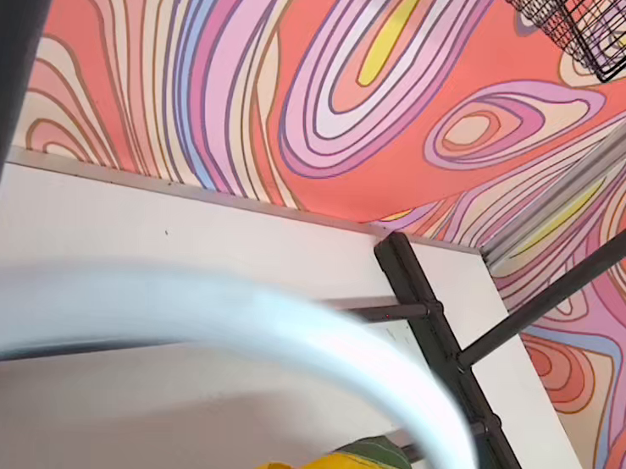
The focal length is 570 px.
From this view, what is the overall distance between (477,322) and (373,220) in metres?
0.218

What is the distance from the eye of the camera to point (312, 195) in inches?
30.40

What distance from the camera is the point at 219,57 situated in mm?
585

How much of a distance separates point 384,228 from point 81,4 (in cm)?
49.2

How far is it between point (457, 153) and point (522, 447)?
39.1 centimetres

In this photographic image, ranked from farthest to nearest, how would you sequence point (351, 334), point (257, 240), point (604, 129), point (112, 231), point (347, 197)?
point (604, 129), point (347, 197), point (257, 240), point (112, 231), point (351, 334)

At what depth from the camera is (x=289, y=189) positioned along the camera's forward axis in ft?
2.462

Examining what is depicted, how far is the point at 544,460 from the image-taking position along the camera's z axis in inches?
28.88

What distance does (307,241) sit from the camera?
725 mm

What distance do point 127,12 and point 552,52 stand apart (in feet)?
1.626

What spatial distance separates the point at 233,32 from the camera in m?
0.570

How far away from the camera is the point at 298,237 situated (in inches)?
28.48

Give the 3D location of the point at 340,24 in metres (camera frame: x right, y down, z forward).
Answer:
(0.033, -0.195, 0.598)

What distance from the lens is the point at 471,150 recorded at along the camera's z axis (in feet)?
2.642

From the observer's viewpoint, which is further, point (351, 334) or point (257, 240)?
point (257, 240)

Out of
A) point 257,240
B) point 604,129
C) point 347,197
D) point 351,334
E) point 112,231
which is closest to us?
point 351,334

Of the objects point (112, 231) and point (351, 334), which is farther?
point (112, 231)

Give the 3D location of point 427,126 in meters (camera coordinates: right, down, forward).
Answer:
(0.152, -0.128, 0.741)

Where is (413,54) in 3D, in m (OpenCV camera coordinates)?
(0.118, -0.186, 0.653)

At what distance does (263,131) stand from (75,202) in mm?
214

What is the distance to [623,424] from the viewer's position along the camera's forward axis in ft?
2.621

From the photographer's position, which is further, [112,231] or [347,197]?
[347,197]

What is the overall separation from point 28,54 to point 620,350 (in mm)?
889
